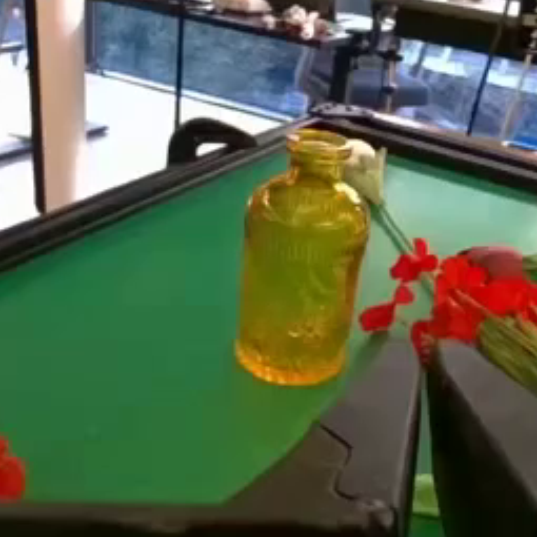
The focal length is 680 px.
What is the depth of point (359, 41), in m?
2.369
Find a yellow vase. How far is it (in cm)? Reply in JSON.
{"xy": [304, 247], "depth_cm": 33.8}
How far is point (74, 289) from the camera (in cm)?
43.0
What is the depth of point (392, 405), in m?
0.079
